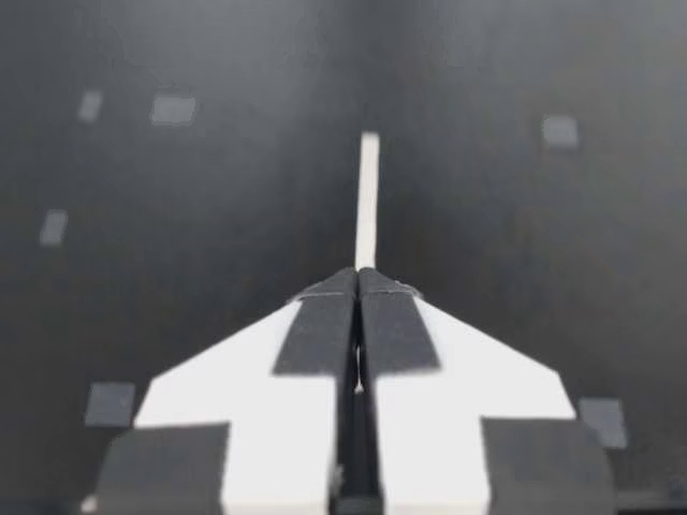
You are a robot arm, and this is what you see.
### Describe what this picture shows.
A black and white two-fingered gripper points at a thin white strip on a dark surface with a few small grey patches scattered around.

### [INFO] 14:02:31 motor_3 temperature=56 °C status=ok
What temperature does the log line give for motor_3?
56 °C

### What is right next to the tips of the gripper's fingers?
A thin white strip

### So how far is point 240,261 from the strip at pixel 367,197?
7.2 centimetres

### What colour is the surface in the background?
Dark grey or black

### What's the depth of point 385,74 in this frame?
38.9 centimetres

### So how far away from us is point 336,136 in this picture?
36.8 centimetres

